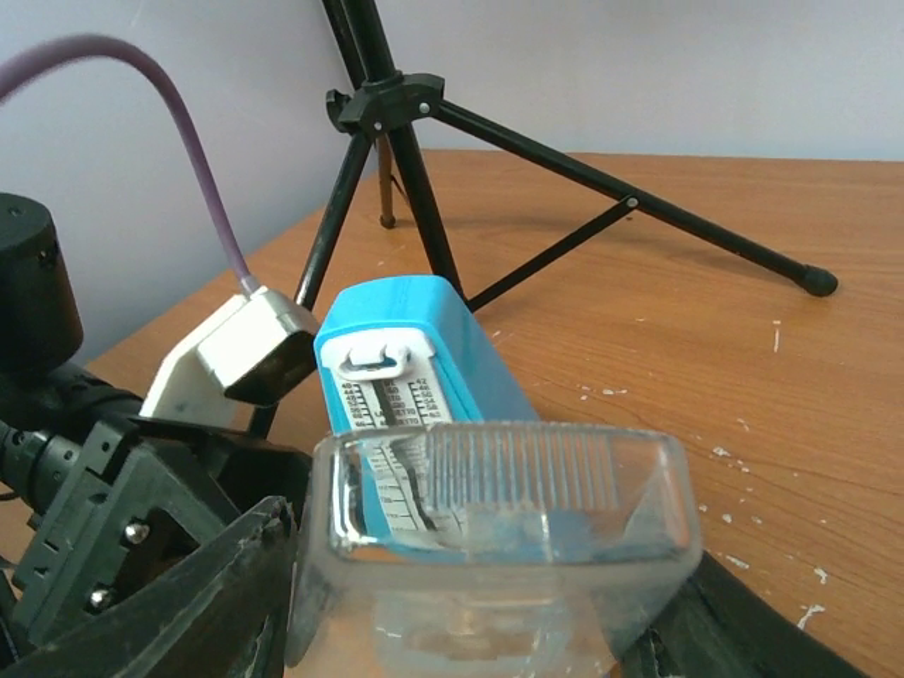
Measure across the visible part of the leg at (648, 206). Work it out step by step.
True size ≈ 29.9 cm
Edge pixels: (437, 111), (834, 289)
Size in pixels = √((834 - 437)² + (289 - 111)²) = 435 px
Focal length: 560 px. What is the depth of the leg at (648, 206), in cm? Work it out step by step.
Depth = focal length × true size / size in pixels = 560 × 29.9 / 435 = 38.5 cm
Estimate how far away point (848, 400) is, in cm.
32.2
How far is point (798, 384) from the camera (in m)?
0.34
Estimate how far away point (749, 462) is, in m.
0.31
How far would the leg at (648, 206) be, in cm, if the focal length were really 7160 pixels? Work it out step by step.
Depth = focal length × true size / size in pixels = 7160 × 29.9 / 435 = 492.1 cm
